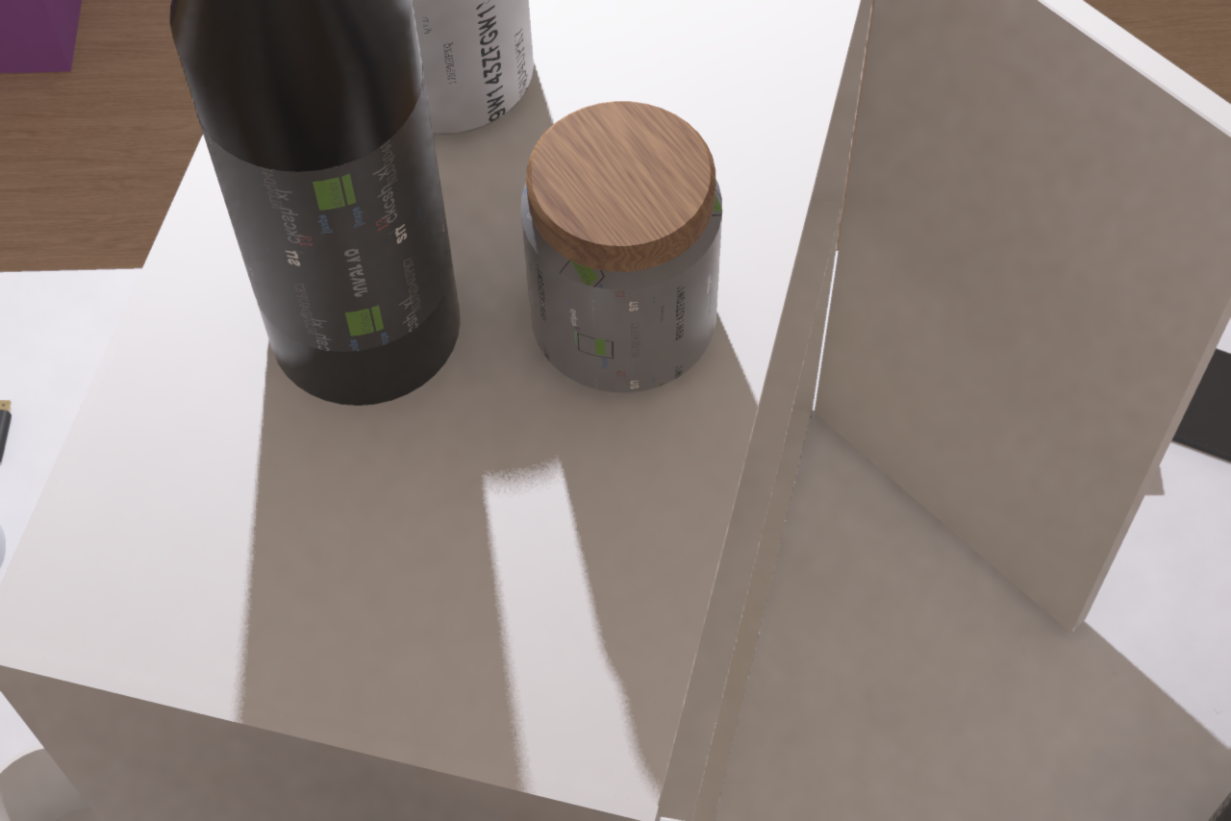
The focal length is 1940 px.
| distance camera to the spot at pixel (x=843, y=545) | 124.9 centimetres |
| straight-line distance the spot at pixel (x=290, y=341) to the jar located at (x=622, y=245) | 13.9 centimetres |
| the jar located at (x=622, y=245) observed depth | 67.2 centimetres |
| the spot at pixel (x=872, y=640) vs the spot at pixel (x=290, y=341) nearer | the spot at pixel (x=290, y=341) |
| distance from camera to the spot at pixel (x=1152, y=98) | 83.7 centimetres |
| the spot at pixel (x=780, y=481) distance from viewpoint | 126.6 centimetres |
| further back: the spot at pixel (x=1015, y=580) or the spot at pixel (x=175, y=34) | the spot at pixel (x=1015, y=580) |
